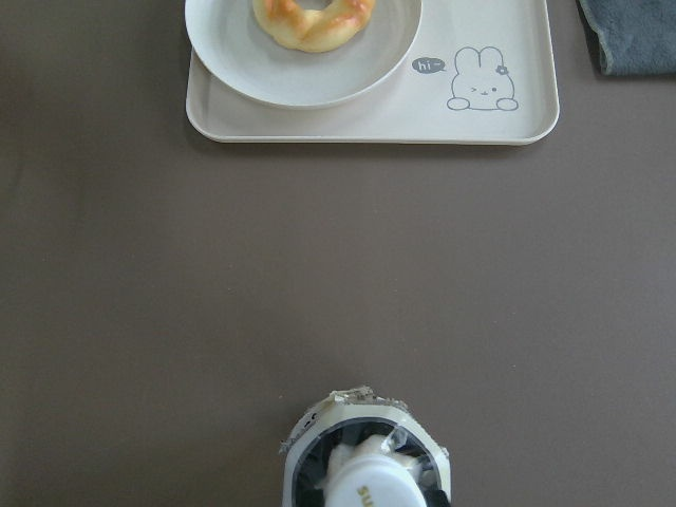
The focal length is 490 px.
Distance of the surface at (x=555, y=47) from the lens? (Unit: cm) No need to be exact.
About 43 centimeters.
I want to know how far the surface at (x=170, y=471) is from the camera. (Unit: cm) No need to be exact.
About 34 centimeters.
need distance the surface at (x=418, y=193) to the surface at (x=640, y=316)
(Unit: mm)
About 189 millimeters.
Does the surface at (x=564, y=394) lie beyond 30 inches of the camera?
No.
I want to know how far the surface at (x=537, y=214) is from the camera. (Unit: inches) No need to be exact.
About 15 inches.
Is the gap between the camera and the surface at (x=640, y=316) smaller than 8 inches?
No.
